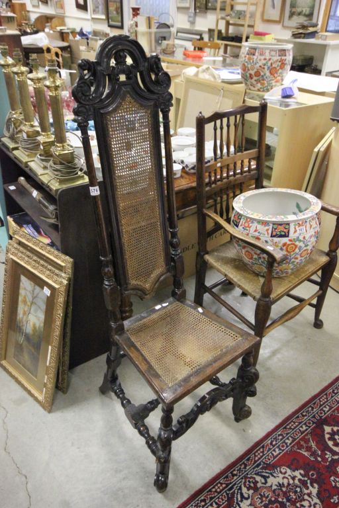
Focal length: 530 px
Looking at this picture, how long is the caned chair back panel at column 132, row 157? I need it in m. A rough figure will do. -> 0.8 m
How long is the wooden picture frame leaning at column 67, row 271, as best you can tell? I need it in m. A rough figure will do. -> 0.7 m
What would the brass candlestick at column 60, row 149 measure tip to tip? I need it in m. A rough figure will do. -> 0.4 m
will need to grip the caned chair back panel at column 132, row 157, how wide is it
I need it in m. A rough figure will do. -> 0.3 m
narrower than 0.18 m, the floral patterned porcelain bowl at column 277, row 226? Answer yes or no. -> No
